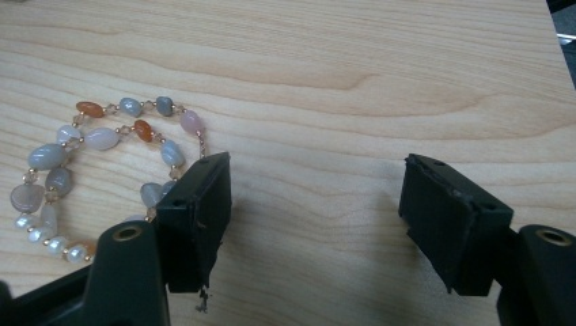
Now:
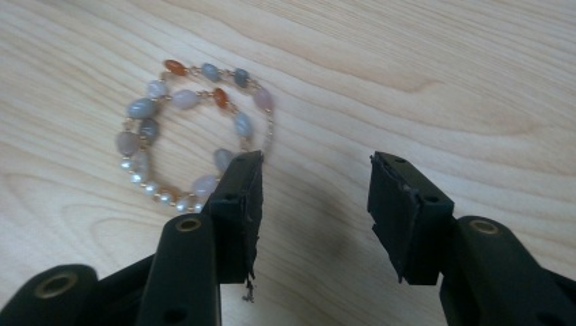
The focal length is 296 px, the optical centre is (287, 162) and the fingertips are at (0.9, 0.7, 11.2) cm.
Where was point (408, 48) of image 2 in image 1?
[336, 51]
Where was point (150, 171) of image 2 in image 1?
[61, 226]
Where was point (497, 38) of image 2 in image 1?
[419, 29]
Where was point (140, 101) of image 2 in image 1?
[45, 147]
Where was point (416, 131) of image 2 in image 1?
[363, 124]
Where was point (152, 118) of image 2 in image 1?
[65, 167]
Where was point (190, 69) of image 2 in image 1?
[108, 108]
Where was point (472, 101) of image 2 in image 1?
[411, 86]
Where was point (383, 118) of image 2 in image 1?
[326, 119]
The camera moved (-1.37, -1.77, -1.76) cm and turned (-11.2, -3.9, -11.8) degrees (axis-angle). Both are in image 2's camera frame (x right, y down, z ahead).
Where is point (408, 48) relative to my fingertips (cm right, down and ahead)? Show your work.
In image 1: (336, 51)
Lens distortion: small
Without the rotation = (336, 51) rotated by (11.2, 3.9, 11.8) degrees = (394, -7)
Shift in y = -7 - 48 = -55 px
Pixels from centre = -7 - 162 = -169 px
Depth = (focal length * move down - pixels from centre * move ahead) / shift = (296 * (-1.77) - (-169) * (-1.76)) / (-55) = (-523.92 - 297.44) / (-55) = -821.36 / (-55) = 14.9 cm
Right of the camera = (x - centre x) * depth / focal length = (408 - 287) * 14.9 / 296 = 6.1 cm
Down from the camera = (y - centre y) * depth / focal length = (48 - 162) * 14.9 / 296 = -5.7 cm
From the fingertips = (right, down, depth) - fingertips = (6.1, -5.7, 14.9) - (0.9, 0.7, 11.2) = (5.2, -6.4, 3.7) cm
Between the fingers? no
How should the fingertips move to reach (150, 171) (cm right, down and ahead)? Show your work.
In image 1: (61, 226)
Lens distortion: small
Without the rotation = (61, 226) rotated by (11.2, 3.9, 11.8) degrees = (91, 123)
Shift in x = 91 - 150 = -59 px
Pixels from centre = 91 - 287 = -196 px
Depth = (focal length * move right - pixels from centre * move ahead) / shift = (296 * (-1.37) - (-196) * (-1.76)) / (-59) = (-405.52 - 344.96) / (-59) = -750.48 / (-59) = 12.7 cm
Right of the camera = (x - centre x) * depth / focal length = (150 - 287) * 12.7 / 296 = -5.9 cm
Down from the camera = (y - centre y) * depth / focal length = (171 - 162) * 12.7 / 296 = 0.4 cm
From the fingertips = (right, down, depth) - fingertips = (-5.9, 0.4, 12.7) - (0.9, 0.7, 11.2) = (-6.8, -0.3, 1.5) cm
Between the fingers? no
